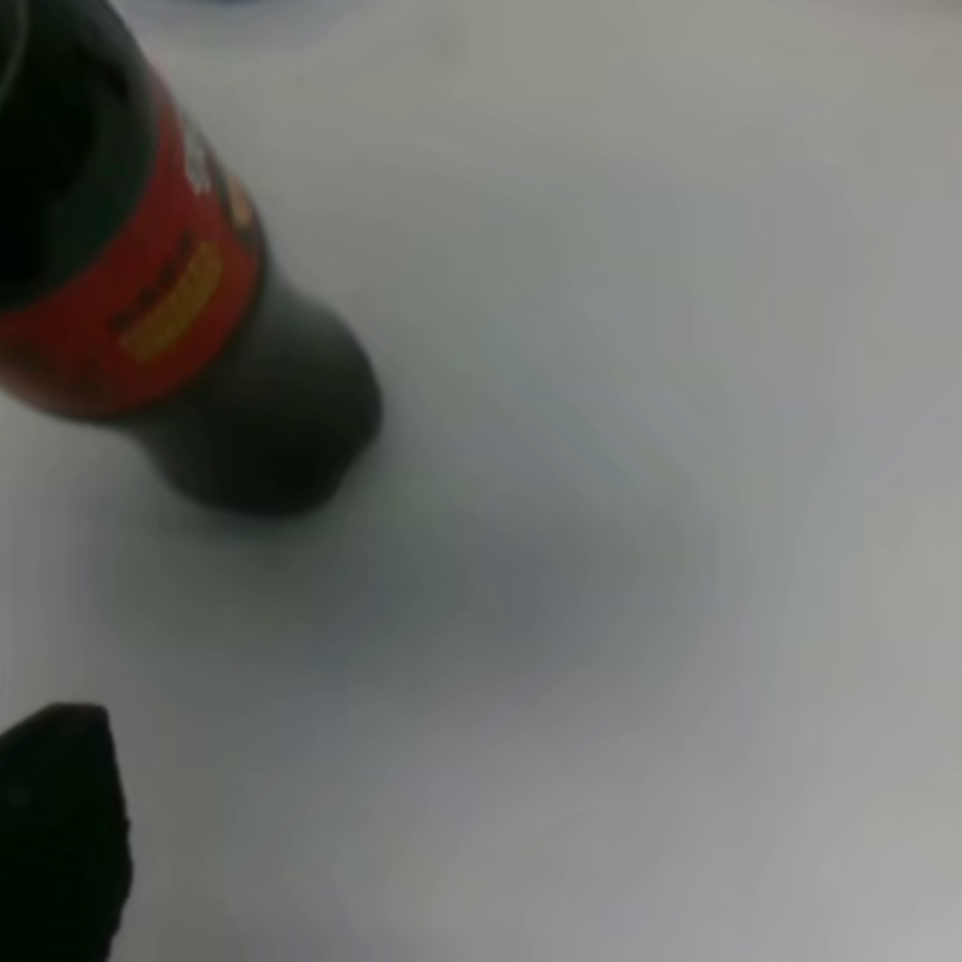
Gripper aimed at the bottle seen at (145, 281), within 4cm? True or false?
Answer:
False.
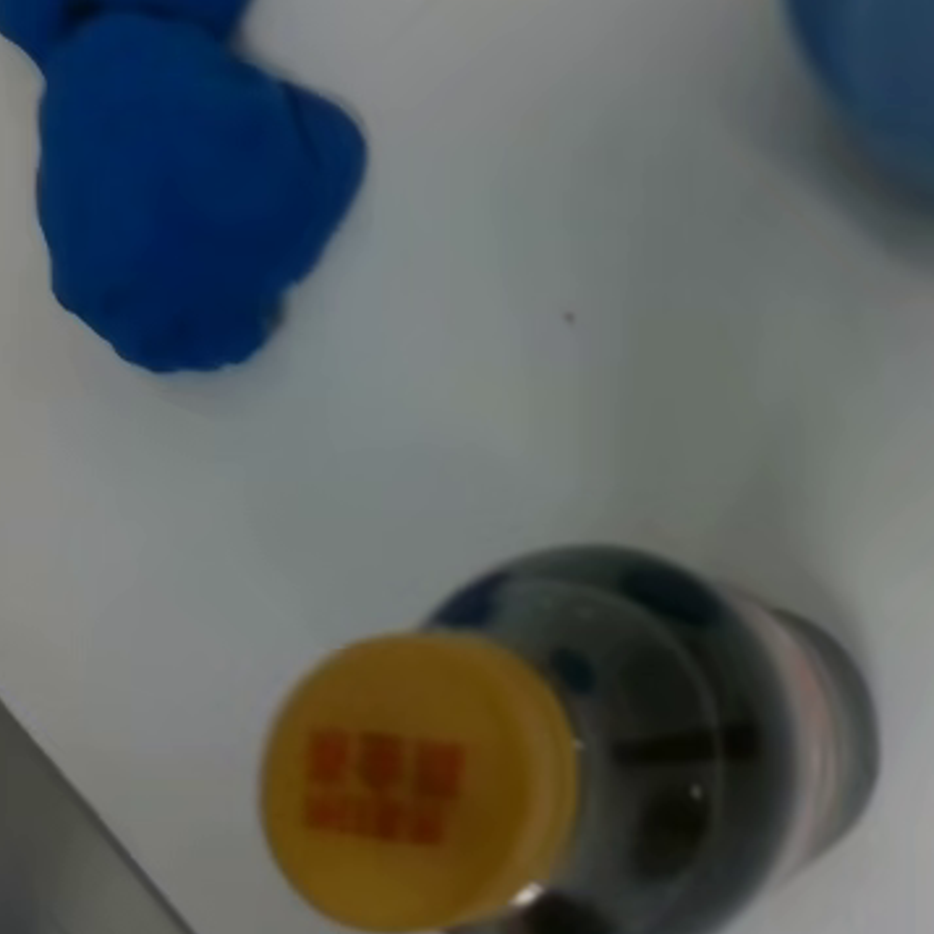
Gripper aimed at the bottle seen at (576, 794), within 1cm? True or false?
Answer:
False.
